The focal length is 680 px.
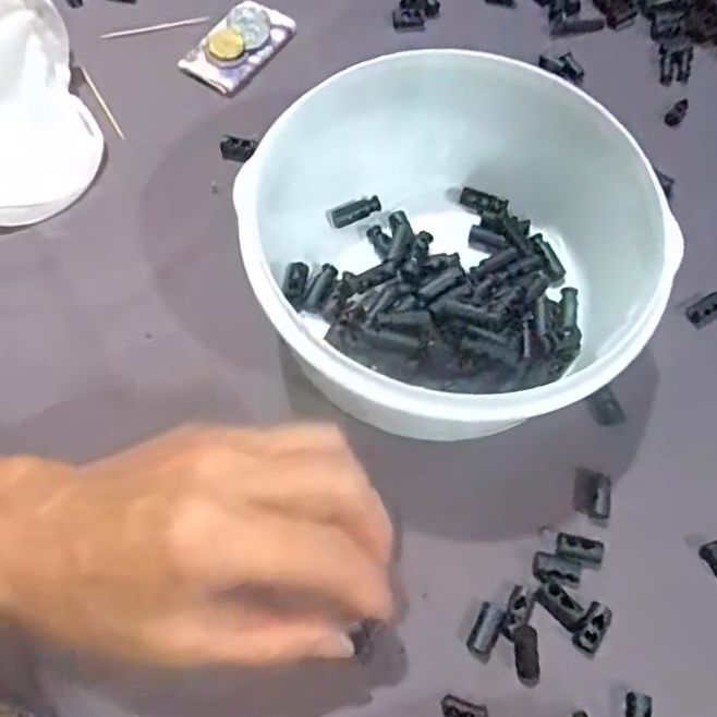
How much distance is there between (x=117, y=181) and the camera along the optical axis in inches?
13.59

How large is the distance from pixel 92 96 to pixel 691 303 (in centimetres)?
32.6

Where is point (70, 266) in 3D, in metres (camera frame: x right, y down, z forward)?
(-0.139, -0.045, 0.327)

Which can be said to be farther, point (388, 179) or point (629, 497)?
point (388, 179)

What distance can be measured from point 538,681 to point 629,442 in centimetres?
10.9

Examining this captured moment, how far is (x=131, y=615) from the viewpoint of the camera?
0.200m

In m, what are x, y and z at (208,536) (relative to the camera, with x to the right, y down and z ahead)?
(-0.043, 0.051, 0.192)

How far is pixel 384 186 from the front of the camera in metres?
0.337

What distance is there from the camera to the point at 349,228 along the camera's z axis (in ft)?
1.108

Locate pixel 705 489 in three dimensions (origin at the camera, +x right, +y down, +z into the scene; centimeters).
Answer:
(15.2, 5.7, 29.6)

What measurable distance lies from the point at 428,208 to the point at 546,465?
14.4 cm

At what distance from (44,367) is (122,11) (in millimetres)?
221

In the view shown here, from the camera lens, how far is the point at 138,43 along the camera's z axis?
38.4cm

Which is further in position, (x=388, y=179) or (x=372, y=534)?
(x=388, y=179)

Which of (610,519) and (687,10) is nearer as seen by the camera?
(610,519)

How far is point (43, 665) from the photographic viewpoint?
0.852 ft

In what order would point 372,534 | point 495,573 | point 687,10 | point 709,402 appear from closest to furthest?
point 372,534, point 495,573, point 709,402, point 687,10

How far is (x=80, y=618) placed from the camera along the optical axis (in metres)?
0.204

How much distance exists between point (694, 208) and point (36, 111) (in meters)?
0.341

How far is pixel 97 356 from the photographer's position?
12.38 inches

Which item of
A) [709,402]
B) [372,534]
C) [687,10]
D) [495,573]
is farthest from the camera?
[687,10]

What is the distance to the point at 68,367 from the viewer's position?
0.310 metres

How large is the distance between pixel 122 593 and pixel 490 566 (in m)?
0.149
